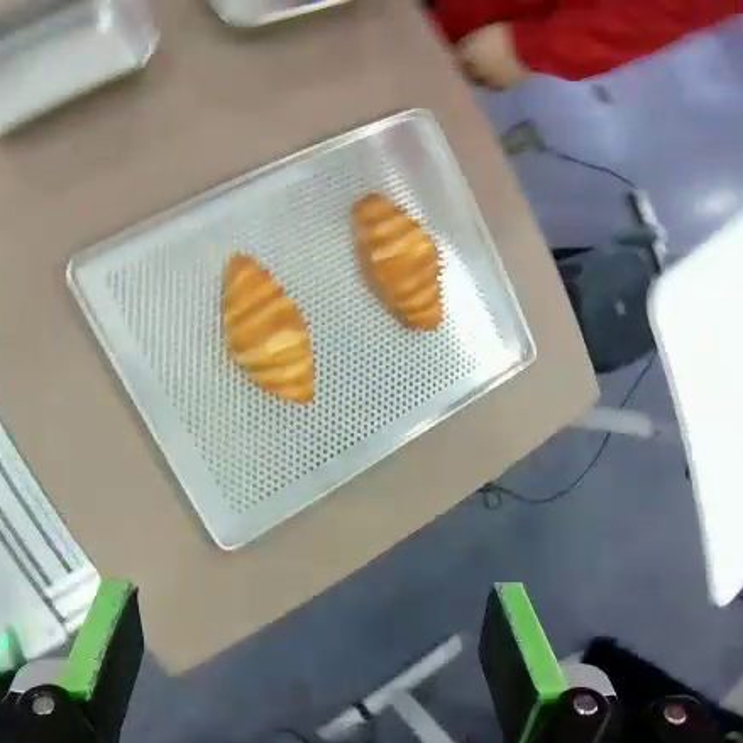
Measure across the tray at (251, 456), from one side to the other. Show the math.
True span ≈ 30.9 cm
Edge pixels: (239, 177), (380, 459)
Span in pixels = √((380 − 239)² + (459 − 177)²) = 315 px
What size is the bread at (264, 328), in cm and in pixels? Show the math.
True span ≈ 12.9 cm
Edge pixels: (248, 257), (280, 397)
Span in pixels = √((280 − 248)² + (397 − 257)²) = 144 px
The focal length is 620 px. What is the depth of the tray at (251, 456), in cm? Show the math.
Distance = focal length × true span / span in pixels = 620 × 30.9 / 315 = 60.8 cm
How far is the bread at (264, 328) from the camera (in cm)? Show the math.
Distance = focal length × true span / span in pixels = 620 × 12.9 / 144 = 55.5 cm
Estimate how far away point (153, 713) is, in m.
1.453
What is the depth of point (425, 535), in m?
1.650
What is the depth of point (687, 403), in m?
0.780
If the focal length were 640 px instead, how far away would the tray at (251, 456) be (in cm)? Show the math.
Distance = focal length × true span / span in pixels = 640 × 30.9 / 315 = 62.8 cm
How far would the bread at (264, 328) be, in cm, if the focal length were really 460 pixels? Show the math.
Distance = focal length × true span / span in pixels = 460 × 12.9 / 144 = 41.2 cm
